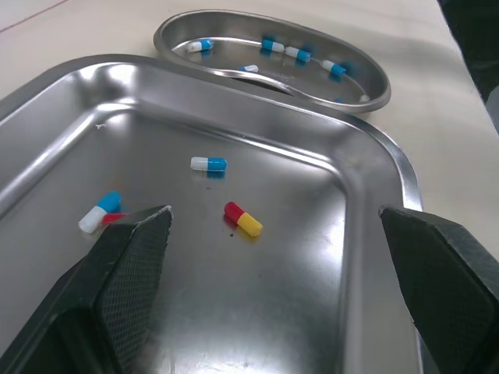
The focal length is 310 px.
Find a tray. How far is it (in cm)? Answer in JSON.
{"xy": [238, 33], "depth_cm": 27.8}
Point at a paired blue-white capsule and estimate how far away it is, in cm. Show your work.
Location: (208, 164)
Edge pixels: (190, 163), (226, 165)
Span in pixels = sqrt((226 - 190)**2 + (165 - 163)**2) = 36 px
True span ~ 2.0 cm
Distance from the camera = focal length * true span / span in pixels = 310 * 2.0 / 36 = 17.2 cm
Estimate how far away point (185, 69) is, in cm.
19.5
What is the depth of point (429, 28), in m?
0.397
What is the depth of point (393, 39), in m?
0.350
